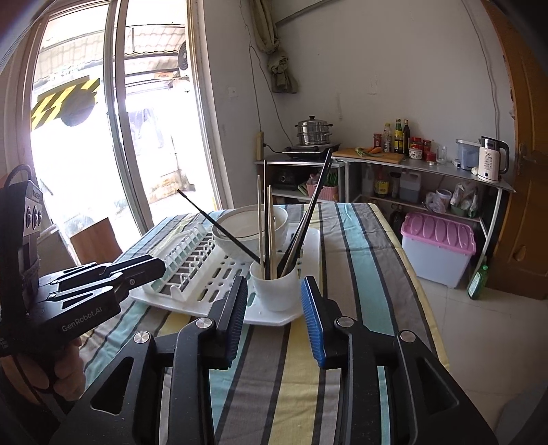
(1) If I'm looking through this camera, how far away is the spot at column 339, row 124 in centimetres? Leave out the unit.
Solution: 151.0
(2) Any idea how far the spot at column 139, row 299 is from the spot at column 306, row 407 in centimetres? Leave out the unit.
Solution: 33.8
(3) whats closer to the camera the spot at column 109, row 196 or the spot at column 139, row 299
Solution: spot at column 139, row 299
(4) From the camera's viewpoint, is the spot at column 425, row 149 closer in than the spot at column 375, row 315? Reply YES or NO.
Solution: NO
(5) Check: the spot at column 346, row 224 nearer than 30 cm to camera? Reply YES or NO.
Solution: NO
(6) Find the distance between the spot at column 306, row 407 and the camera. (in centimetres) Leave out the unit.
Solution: 16.8
